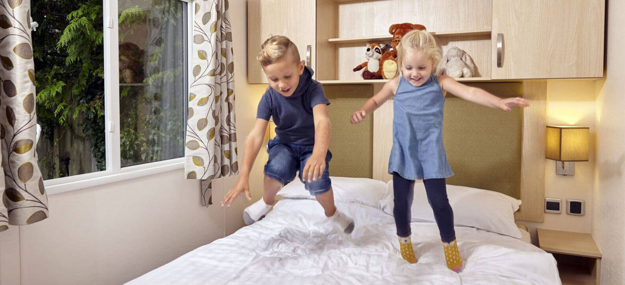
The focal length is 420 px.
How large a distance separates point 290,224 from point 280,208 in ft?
0.92

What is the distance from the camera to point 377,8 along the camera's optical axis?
296 cm

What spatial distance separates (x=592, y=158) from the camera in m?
2.48

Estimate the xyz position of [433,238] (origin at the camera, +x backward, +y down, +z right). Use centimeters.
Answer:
(-212, 49, 61)

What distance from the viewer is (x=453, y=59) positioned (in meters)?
2.57

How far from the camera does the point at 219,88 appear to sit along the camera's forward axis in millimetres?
2550

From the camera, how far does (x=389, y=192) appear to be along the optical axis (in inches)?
102

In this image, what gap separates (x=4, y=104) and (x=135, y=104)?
0.82 meters

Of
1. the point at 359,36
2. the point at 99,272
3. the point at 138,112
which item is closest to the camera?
the point at 99,272

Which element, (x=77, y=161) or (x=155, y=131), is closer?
(x=77, y=161)

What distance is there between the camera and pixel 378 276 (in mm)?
1630

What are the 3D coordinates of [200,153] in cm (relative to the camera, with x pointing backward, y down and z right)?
(-244, 6, -65)

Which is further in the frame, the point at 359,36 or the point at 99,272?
the point at 359,36

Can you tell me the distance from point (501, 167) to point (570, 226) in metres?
0.54

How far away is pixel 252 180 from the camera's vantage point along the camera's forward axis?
320 centimetres

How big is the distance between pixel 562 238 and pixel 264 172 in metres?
1.83

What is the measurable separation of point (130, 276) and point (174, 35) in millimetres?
1417

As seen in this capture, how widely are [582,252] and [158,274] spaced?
2.09 m

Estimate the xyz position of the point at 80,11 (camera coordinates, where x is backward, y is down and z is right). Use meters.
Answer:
(-1.96, -0.62, -1.08)

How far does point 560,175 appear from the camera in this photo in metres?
2.58

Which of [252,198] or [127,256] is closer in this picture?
[127,256]

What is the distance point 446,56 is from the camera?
264cm

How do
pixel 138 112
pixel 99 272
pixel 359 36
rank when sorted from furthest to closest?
1. pixel 359 36
2. pixel 138 112
3. pixel 99 272
